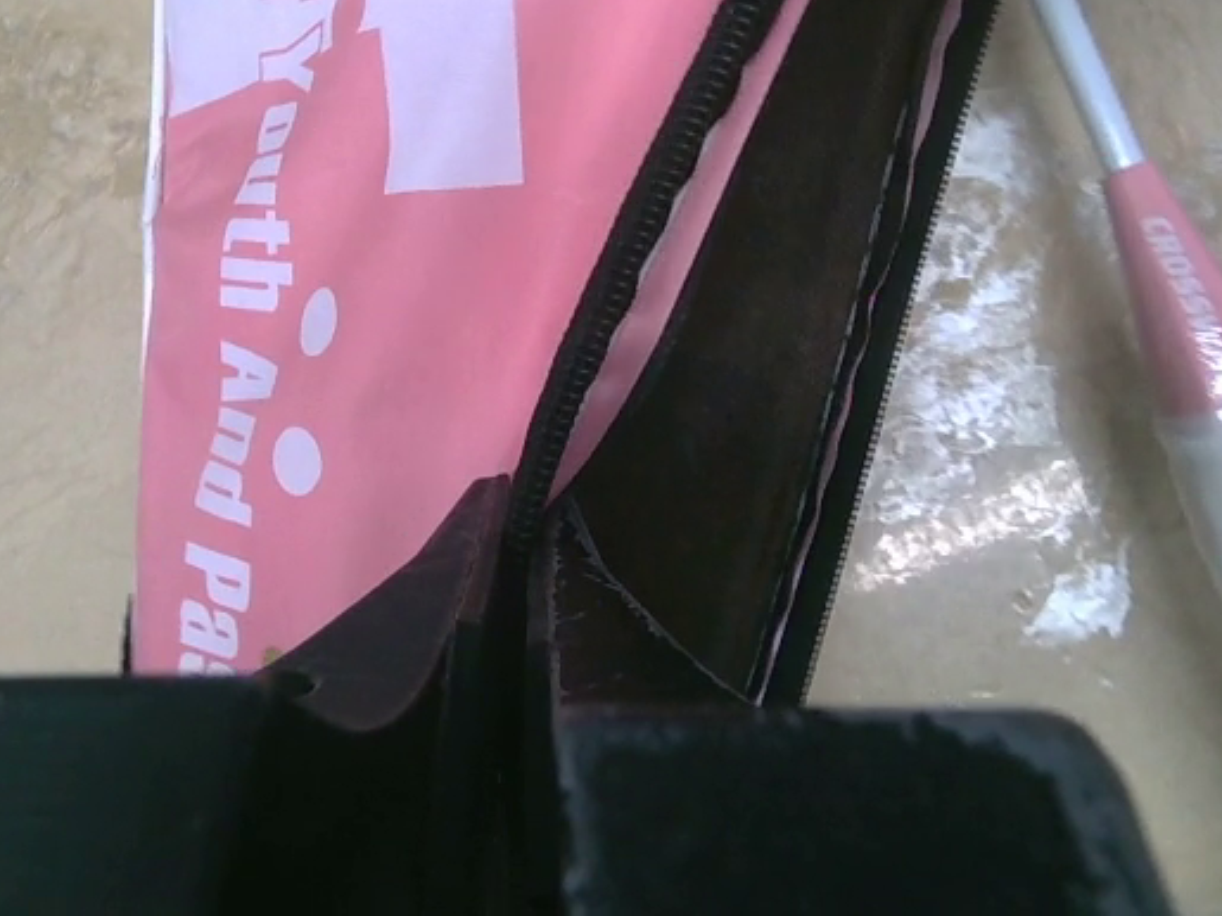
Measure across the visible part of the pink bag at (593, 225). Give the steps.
True size ≈ 16.9 cm
Endpoints: (148, 212), (924, 235)
Apparent size = √((924 − 148)² + (235 − 212)²) = 776 px
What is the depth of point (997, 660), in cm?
20.2
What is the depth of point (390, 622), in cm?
9.0
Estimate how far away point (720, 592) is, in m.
0.212
